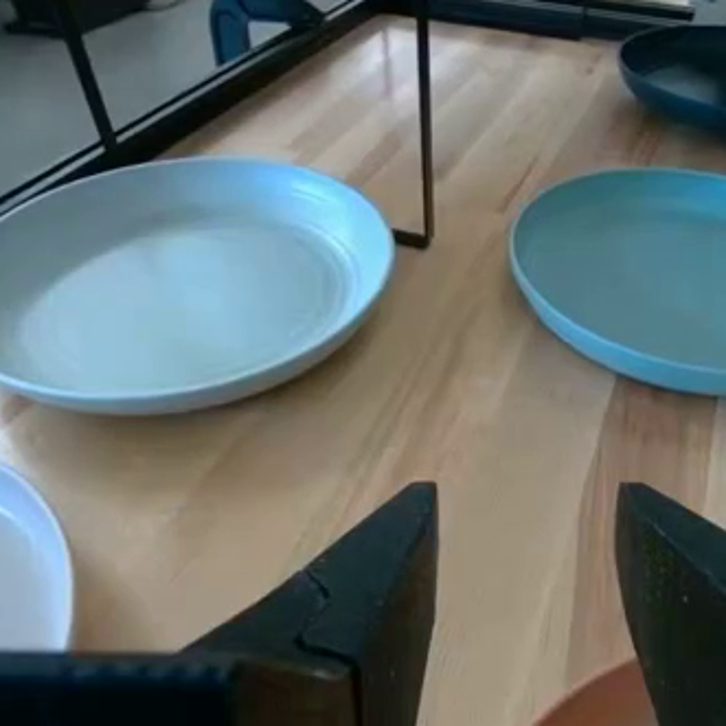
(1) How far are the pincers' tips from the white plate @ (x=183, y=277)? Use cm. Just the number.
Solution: 30.0
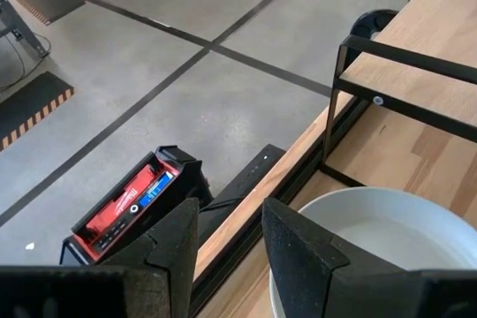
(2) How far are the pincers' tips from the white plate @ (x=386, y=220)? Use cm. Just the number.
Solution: 25.5
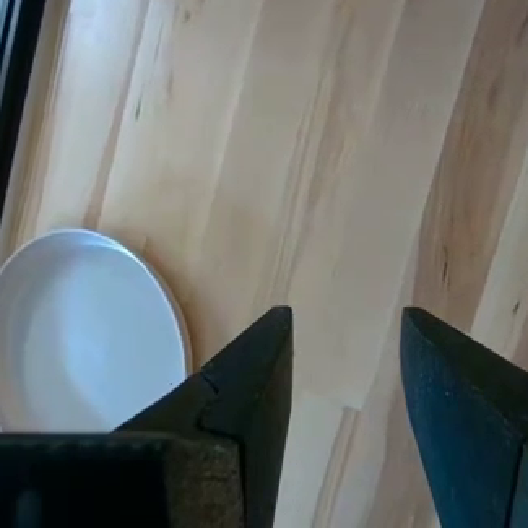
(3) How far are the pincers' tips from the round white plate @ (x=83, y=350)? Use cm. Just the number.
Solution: 33.4
